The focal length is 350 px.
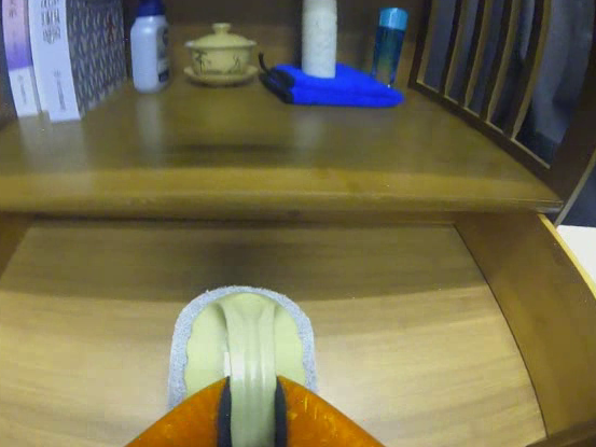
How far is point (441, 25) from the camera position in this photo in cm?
40.3

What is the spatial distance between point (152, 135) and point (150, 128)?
14mm

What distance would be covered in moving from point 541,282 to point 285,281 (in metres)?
0.235

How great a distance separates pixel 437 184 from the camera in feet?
0.785

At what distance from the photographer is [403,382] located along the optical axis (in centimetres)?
23.3

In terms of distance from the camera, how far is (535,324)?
253 mm

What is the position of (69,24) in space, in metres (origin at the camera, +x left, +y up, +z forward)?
(0.186, 0.203, 0.207)

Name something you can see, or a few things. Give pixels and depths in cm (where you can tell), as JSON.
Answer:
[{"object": "cloth", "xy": [334, 88], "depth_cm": 34.7}, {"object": "brush", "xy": [249, 341]}, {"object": "countertop", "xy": [243, 158], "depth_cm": 23.4}]

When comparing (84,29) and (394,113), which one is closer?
(84,29)

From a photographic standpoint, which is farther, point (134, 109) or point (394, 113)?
point (394, 113)

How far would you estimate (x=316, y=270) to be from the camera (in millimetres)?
317

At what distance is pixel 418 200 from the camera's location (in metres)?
0.222

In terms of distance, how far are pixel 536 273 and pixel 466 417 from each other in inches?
6.05

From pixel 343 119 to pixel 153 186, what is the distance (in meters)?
0.203

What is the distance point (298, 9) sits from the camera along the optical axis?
0.405 metres

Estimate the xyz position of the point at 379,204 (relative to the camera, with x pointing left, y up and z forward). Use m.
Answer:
(-0.052, 0.014, 0.217)

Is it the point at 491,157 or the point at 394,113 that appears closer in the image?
the point at 491,157

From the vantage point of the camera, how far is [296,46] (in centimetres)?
44.5
